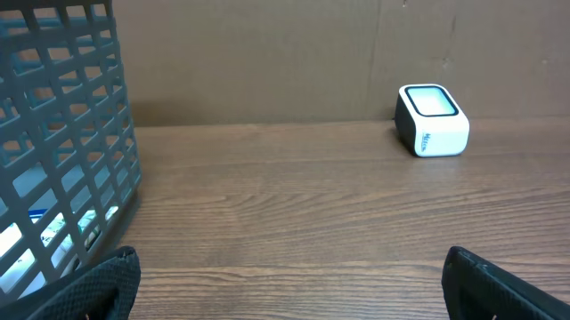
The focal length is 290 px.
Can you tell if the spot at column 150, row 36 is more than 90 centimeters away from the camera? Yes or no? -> no
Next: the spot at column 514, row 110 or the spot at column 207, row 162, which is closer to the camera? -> spot at column 207, row 162
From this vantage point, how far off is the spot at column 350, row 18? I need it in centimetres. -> 53.3
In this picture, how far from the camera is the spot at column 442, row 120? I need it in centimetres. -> 46.1
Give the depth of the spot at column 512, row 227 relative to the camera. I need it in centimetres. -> 33.9
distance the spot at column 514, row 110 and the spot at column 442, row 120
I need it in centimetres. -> 29.0
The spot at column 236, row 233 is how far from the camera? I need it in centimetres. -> 34.3
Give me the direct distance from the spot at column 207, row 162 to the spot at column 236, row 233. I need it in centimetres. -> 18.5
